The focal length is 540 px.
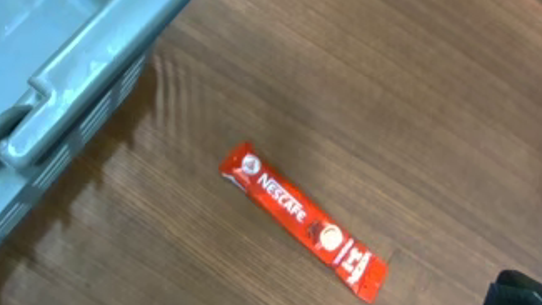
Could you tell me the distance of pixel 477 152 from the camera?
19.24 inches

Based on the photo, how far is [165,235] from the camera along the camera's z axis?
0.411 metres

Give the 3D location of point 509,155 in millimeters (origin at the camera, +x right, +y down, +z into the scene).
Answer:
(207, 2, 496)

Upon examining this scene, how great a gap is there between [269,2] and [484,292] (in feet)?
0.983

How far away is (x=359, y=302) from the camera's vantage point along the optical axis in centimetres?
43.8

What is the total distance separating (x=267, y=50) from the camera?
1.510 ft

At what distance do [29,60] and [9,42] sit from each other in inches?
0.84

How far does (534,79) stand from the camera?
1.698ft

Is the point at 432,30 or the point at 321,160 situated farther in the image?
the point at 432,30

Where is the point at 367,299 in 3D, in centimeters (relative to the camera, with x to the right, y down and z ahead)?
(7.3, 11.3, 43.8)

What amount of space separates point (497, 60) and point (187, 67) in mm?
286

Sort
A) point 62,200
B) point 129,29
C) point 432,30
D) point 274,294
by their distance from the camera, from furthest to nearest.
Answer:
1. point 432,30
2. point 274,294
3. point 62,200
4. point 129,29

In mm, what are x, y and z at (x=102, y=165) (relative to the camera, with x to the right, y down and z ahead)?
(-130, 10, 409)

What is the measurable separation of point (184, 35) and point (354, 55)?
149 mm

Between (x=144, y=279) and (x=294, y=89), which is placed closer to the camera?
(x=144, y=279)

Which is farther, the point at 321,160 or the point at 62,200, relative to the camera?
the point at 321,160

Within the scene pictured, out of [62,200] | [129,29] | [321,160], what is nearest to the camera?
[129,29]

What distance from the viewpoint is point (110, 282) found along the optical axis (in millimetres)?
396

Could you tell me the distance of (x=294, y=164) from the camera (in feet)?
1.465

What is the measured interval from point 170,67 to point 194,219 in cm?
12.4

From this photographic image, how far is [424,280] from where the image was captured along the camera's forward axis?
0.455 meters

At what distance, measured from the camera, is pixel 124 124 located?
41.9cm

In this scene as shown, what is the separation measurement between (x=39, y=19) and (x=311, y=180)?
24.9 cm
